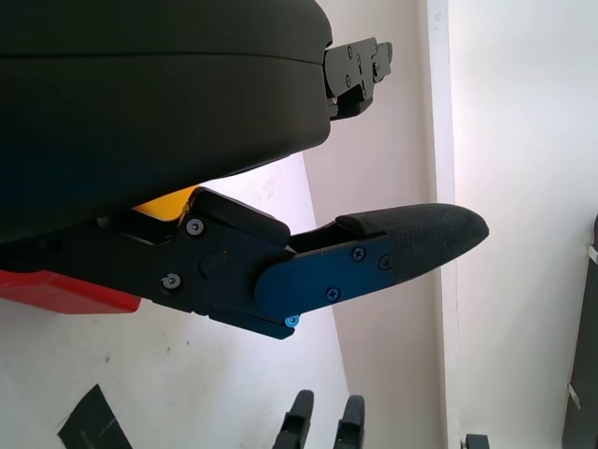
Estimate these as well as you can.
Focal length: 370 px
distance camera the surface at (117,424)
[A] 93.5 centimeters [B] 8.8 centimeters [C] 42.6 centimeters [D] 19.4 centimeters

D

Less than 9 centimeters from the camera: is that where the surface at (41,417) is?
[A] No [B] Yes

A

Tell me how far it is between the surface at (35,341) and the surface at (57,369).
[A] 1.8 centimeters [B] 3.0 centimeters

A

